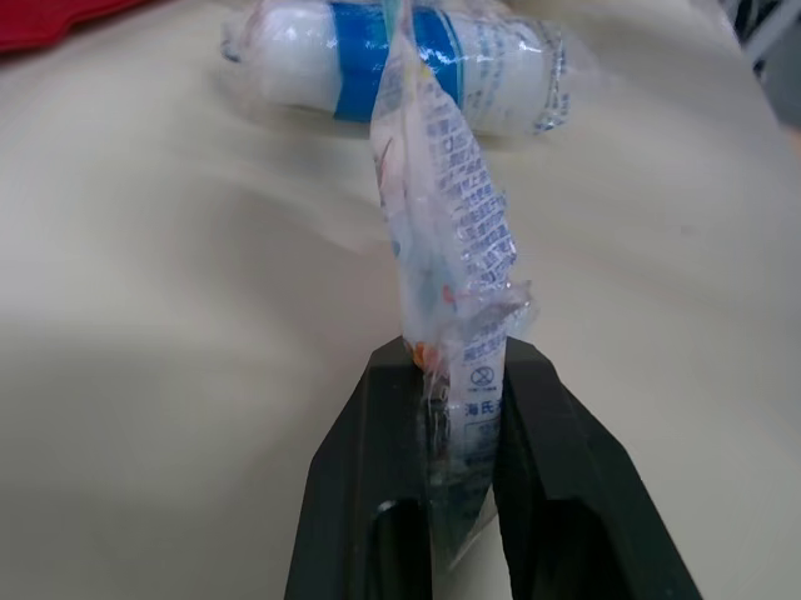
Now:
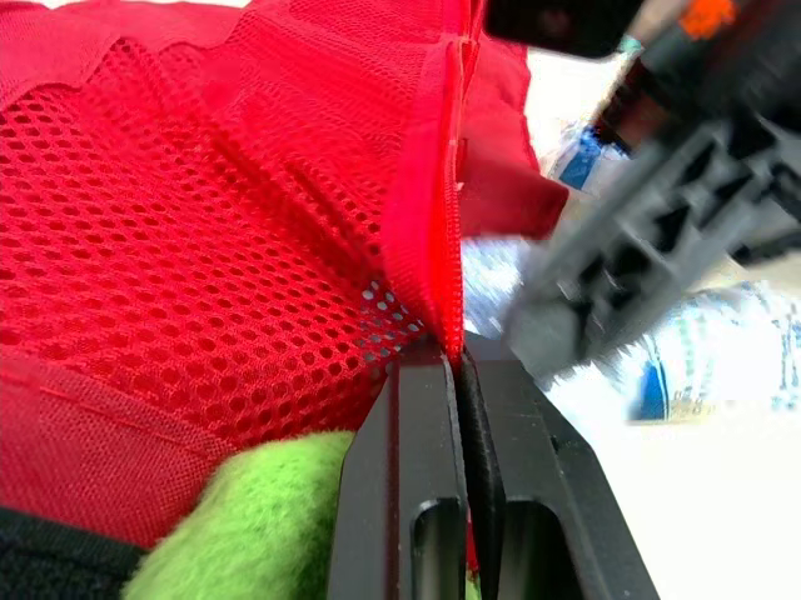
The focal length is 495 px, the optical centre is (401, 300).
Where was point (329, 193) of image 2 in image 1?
out of view
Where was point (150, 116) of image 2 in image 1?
out of view
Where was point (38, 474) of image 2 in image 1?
out of view
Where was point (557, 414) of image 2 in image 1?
on the gripper
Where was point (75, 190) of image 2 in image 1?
out of view
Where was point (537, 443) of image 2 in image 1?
on the gripper
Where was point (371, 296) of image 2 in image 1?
out of view
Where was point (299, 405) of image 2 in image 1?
out of view
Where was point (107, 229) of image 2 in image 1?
out of view
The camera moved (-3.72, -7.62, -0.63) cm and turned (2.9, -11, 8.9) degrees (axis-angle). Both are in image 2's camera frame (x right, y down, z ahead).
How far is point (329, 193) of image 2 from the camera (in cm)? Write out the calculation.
Same point in image 1: out of view, so can't triangulate
Depth ≈ 12.2 cm
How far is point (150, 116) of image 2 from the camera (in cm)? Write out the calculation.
Same point in image 1: out of view, so can't triangulate
Depth ≈ 13.6 cm
